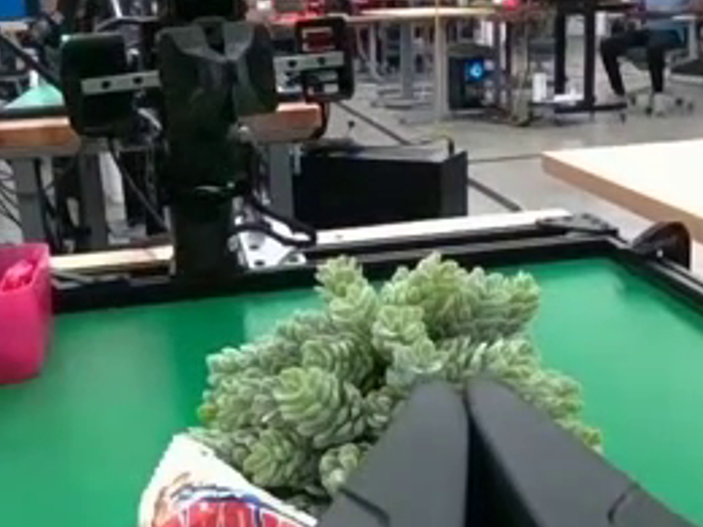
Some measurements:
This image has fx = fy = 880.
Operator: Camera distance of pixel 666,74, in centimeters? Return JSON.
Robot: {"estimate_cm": 494.9}
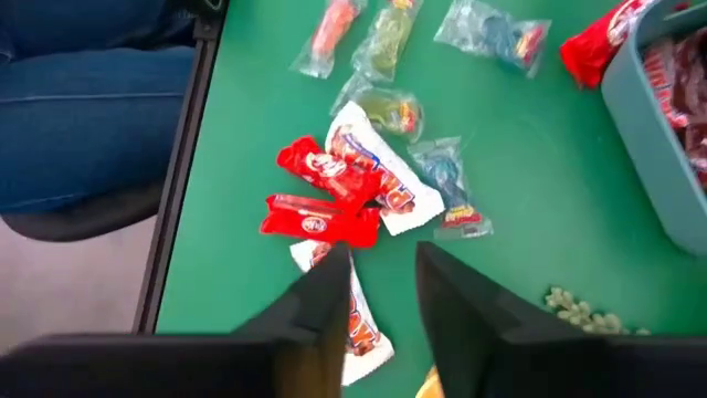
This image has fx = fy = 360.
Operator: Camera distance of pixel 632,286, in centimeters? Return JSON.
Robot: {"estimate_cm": 22.3}
